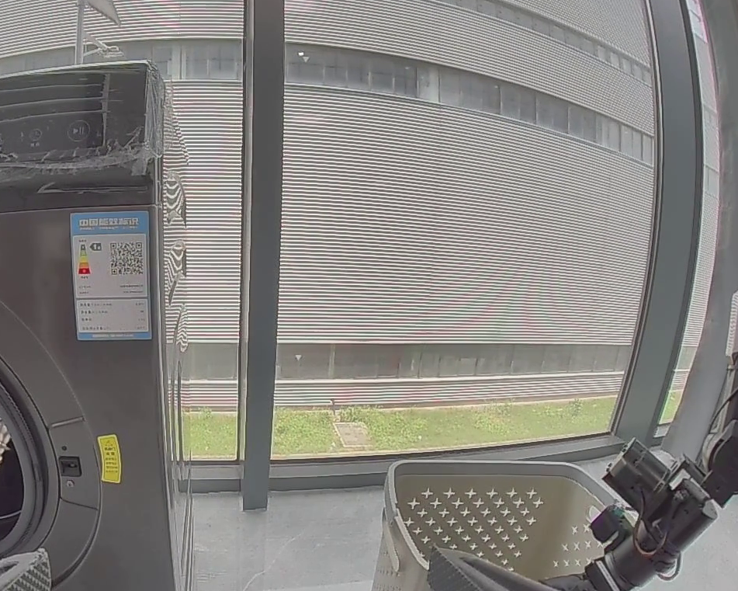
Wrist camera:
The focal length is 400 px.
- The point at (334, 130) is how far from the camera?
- approximately 1007 millimeters
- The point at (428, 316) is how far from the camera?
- approximately 1191 millimeters
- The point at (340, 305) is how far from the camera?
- approximately 1086 millimeters
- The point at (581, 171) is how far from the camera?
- approximately 1322 millimeters
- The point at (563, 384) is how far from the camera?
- approximately 1459 millimeters
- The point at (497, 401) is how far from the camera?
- approximately 1353 millimeters
